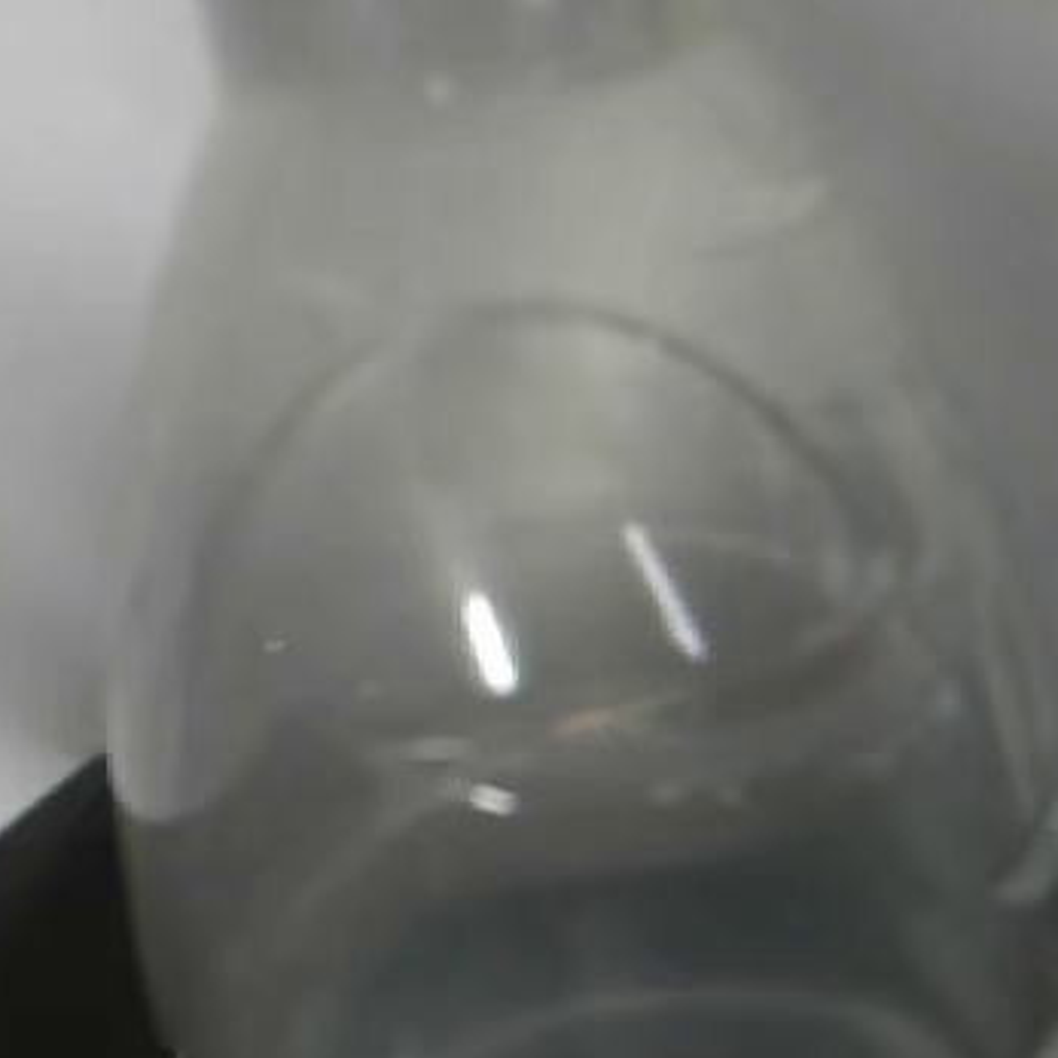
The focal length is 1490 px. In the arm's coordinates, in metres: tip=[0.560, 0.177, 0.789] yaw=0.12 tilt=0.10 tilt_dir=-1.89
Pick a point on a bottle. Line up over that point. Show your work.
Bottle: pixel (589, 769)
Spot straight below the gripper: (630, 879)
Gap right in the image: about -0.004 m
Gap up in the image: about 0.006 m
Image right, in the arm's axes = (cos(yaw), sin(yaw)) = (cos(0.12), sin(0.12)) = (0.993, 0.120)
Image up, in the arm's axes = (-sin(yaw), cos(yaw)) = (-0.120, 0.993)
Move = gap right * image right + gap up * image up = -0.004 * (0.993, 0.120) + 0.006 * (-0.120, 0.993) = (-0.005, 0.005) m
New position = tip + move = (0.560, 0.177) + (-0.005, 0.005) = (0.555, 0.182) m
Length of the move = sqrt((-0.005)^2 + 0.005^2) = 0.007 m
Lined up already (within 0.02 m)? 0.007 < 0.02, so yes
